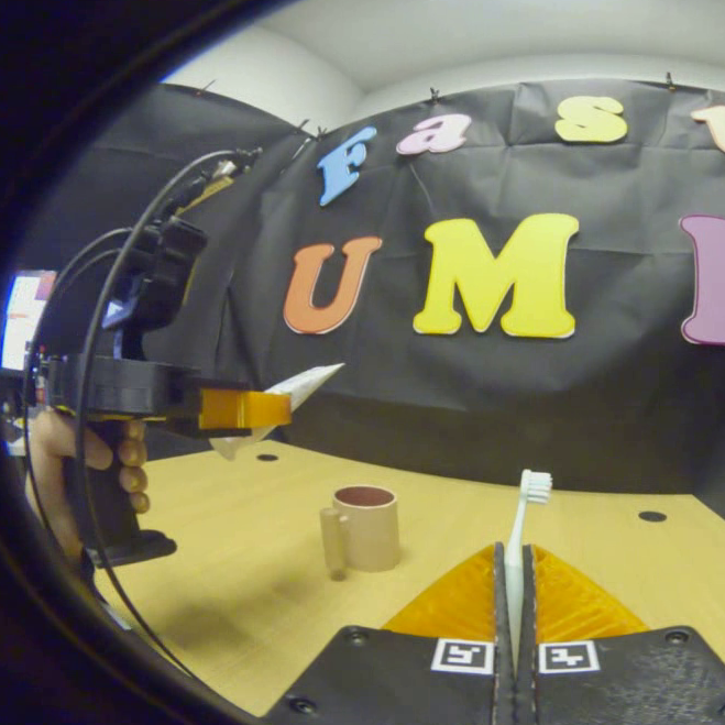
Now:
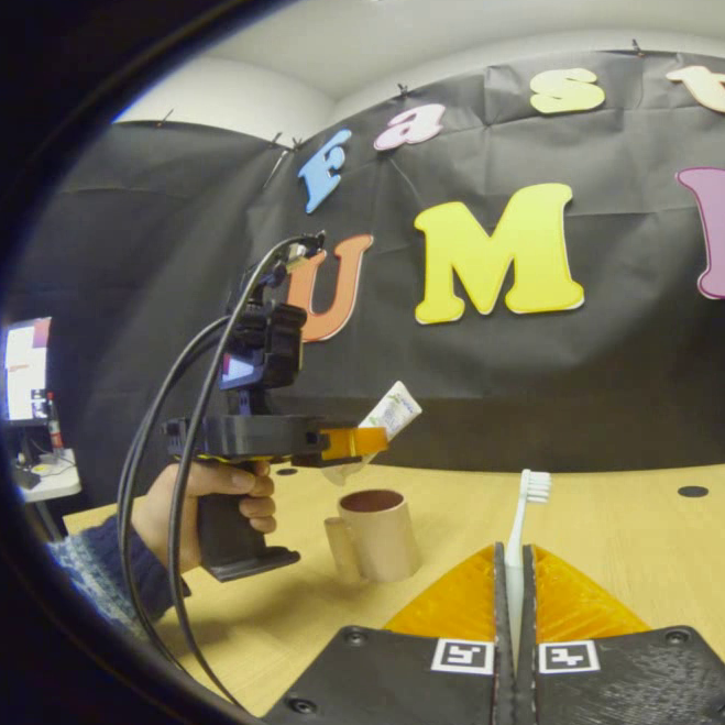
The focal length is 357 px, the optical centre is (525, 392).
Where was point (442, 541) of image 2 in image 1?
[420, 542]
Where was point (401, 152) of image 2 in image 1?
[421, 159]
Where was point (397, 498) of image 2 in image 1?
[388, 497]
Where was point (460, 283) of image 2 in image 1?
[460, 298]
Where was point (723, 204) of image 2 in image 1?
[718, 253]
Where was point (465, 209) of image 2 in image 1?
[475, 227]
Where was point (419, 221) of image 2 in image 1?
[429, 232]
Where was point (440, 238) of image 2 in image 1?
[447, 252]
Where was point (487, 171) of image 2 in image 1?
[502, 192]
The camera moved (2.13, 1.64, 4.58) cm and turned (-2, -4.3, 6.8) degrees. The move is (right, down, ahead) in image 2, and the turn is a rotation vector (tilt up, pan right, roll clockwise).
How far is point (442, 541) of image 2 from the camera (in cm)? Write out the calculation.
Match in image 1: (420, 542)
Lens distortion: too large to triangulate
Estimated depth ≈ 40.5 cm
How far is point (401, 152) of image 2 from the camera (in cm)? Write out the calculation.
Match in image 1: (421, 159)
Lens distortion: too large to triangulate
Estimated depth ≈ 73.6 cm
